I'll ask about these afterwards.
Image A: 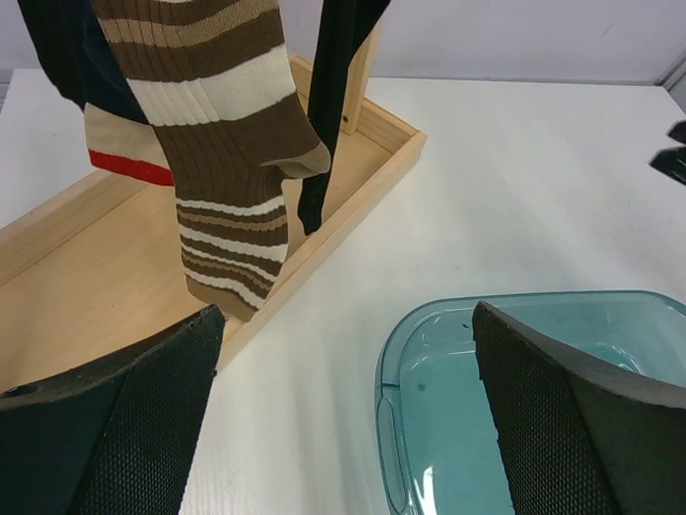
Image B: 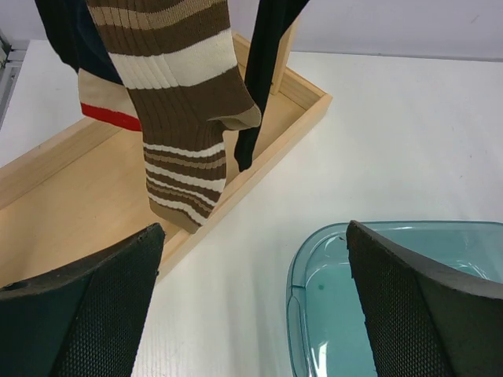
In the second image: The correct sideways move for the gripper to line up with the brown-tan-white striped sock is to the left.
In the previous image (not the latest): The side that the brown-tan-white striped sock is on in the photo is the left.
